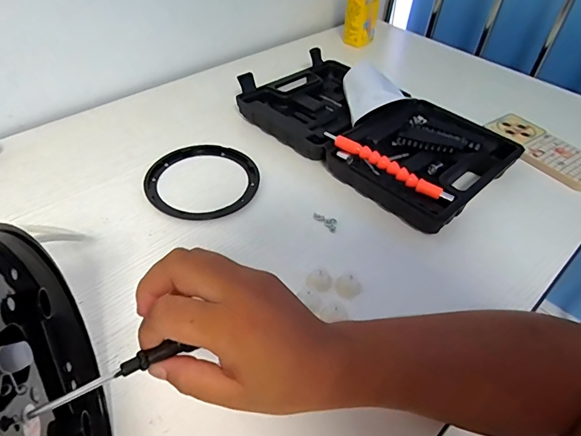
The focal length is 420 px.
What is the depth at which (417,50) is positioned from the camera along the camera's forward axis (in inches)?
38.83

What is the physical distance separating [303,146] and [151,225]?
0.216 metres

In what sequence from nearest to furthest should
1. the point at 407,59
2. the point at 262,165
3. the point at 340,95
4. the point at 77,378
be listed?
the point at 77,378 → the point at 262,165 → the point at 340,95 → the point at 407,59

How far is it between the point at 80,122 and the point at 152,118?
0.328 feet

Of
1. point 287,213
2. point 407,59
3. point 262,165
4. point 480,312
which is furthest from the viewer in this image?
point 407,59

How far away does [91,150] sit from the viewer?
54.5 cm

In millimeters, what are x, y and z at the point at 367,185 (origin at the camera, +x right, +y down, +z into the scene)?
(88, -37, 480)

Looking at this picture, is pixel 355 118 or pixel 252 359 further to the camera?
pixel 355 118

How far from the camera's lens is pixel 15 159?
0.524 meters

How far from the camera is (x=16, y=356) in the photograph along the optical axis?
0.671 ft

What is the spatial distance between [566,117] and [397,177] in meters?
0.531

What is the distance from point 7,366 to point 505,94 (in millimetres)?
951

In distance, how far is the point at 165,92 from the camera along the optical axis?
2.208 ft

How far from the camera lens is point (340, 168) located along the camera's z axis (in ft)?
1.652

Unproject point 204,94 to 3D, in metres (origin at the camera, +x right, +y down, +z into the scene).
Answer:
(-0.142, -0.204, 0.688)

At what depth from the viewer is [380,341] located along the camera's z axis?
0.253 meters

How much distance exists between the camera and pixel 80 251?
0.422 m

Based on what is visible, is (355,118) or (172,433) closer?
(172,433)

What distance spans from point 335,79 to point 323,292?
424 millimetres

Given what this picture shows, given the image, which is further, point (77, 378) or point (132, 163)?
point (132, 163)

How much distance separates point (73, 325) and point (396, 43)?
0.993m

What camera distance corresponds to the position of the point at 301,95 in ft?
2.065

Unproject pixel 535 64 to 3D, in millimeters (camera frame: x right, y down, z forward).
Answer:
(629, -394, 1068)
